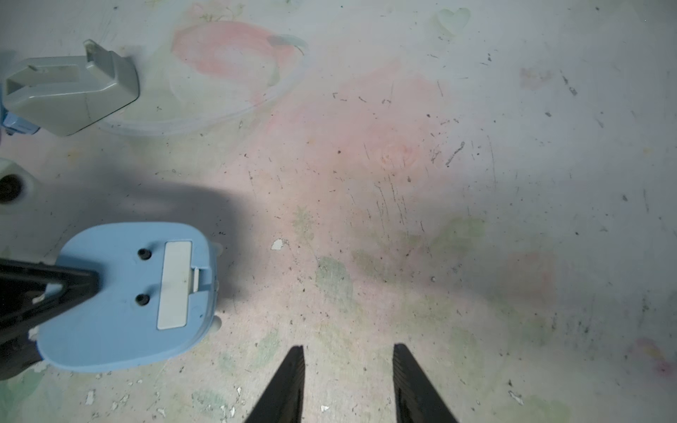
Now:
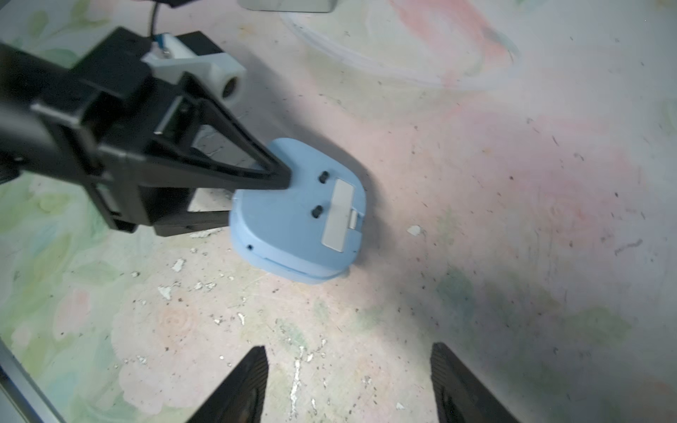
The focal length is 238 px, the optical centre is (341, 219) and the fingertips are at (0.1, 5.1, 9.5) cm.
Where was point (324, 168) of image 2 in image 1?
[141, 245]
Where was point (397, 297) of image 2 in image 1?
[286, 312]
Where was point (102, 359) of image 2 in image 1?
out of view
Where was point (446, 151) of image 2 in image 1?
[278, 160]
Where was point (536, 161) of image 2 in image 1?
[354, 126]
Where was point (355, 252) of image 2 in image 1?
[202, 315]
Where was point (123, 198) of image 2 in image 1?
out of view
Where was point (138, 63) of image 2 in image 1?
out of view
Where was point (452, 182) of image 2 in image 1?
[293, 184]
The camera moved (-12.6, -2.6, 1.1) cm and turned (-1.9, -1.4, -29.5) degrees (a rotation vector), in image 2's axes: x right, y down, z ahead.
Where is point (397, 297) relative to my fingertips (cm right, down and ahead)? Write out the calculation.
In image 1: (286, 312)
Lens distortion: small
With the camera's turn undone = (286, 312) rotated by (1.9, 1.4, 29.5) degrees = (256, 266)
Disparity in x = 256 - 397 = -141 px
Pixels from centre = 256 - 341 = -85 px
Depth = (focal length * move right - pixels from centre * move ahead) / disparity = (238 * (-12.6) - (-85) * 1.1) / (-141) = (-2998.8 - (-93.5)) / (-141) = -2905.3 / (-141) = 20.6 cm
Right of the camera ~ 4.9 cm
Down from the camera ~ 6.3 cm
From the fingertips = (right, down, depth) - fingertips = (4.9, 6.3, 20.6) - (0.1, 5.1, 9.5) = (4.8, 1.2, 11.1) cm
Would closing now pinch that exact spot? no
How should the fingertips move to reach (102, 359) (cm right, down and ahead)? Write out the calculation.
In image 1: out of view, so can't triangulate
Estimated depth ~ 20.9 cm
Right of the camera ~ -21.1 cm
Down from the camera ~ 11.5 cm
From the fingertips = (right, down, depth) - fingertips = (-21.1, 11.5, 20.9) - (0.1, 5.1, 9.5) = (-21.2, 6.4, 11.4) cm
Would closing now pinch that exact spot? no
